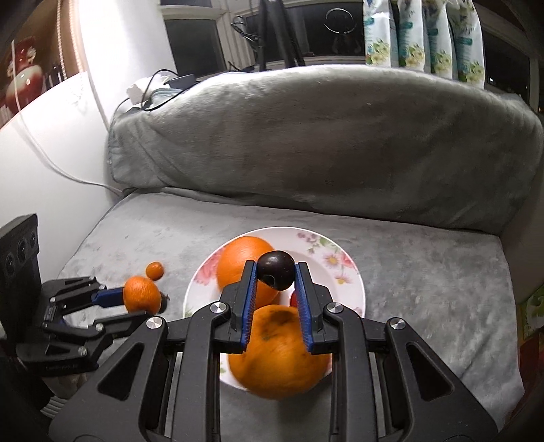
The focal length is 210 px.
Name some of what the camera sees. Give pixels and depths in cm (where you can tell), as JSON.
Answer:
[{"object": "dark round fruit", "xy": [276, 269], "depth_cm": 11.5}, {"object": "white wall", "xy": [44, 143]}, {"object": "plate", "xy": [347, 269], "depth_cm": 19.2}, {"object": "mandarin", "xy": [141, 294], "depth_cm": 13.4}]

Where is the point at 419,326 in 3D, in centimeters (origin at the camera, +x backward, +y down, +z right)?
(-14.8, 11.0, 14.4)

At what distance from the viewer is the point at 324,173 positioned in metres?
0.251

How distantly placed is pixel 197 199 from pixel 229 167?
0.433 feet

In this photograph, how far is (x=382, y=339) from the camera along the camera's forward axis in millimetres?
63

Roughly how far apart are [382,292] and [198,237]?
263mm

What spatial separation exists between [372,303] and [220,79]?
13.03 inches

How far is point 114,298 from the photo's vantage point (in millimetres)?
141

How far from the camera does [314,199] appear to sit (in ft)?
0.939

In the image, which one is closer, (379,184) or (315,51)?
(379,184)

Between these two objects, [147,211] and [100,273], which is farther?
[147,211]

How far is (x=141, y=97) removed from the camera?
0.320 meters

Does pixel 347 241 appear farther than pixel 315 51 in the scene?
No

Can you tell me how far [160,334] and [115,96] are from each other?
2.045 feet

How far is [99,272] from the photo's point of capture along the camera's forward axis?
282mm

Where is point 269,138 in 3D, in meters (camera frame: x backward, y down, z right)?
(-0.241, -0.092, -0.004)

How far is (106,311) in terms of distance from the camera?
217mm

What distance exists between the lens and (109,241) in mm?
347
